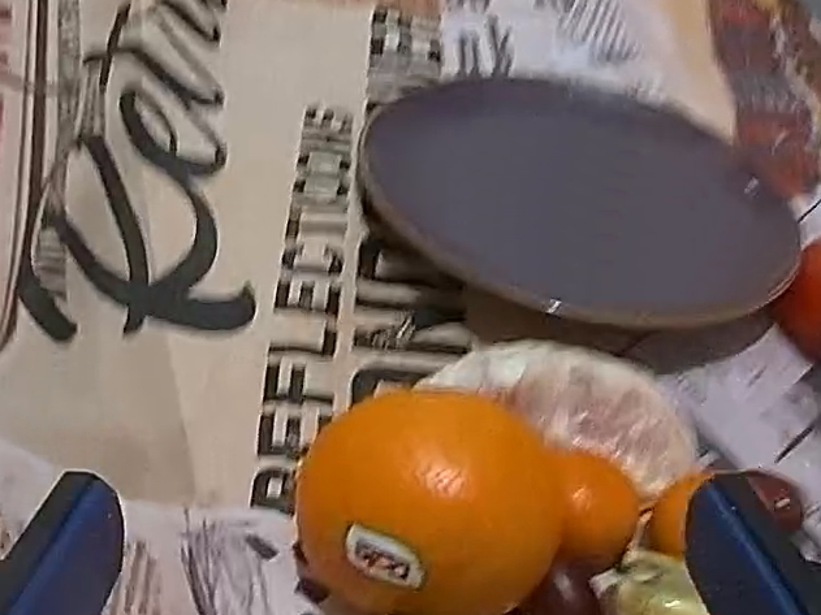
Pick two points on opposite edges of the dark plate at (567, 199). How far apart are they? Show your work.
Real size ≈ 18.7 cm
Opposite edges: (362, 149), (798, 258)
Size in the image = √((798 - 362)² + (258 - 149)²) = 449 px
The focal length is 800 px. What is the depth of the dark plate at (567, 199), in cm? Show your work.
Distance from the camera = focal length × real size / size in the image = 800 × 18.7 / 449 = 33.3 cm
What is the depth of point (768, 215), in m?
0.338
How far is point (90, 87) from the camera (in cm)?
34.7
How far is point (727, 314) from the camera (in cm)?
26.8
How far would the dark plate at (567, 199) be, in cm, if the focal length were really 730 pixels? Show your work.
Distance from the camera = focal length × real size / size in the image = 730 × 18.7 / 449 = 30.4 cm
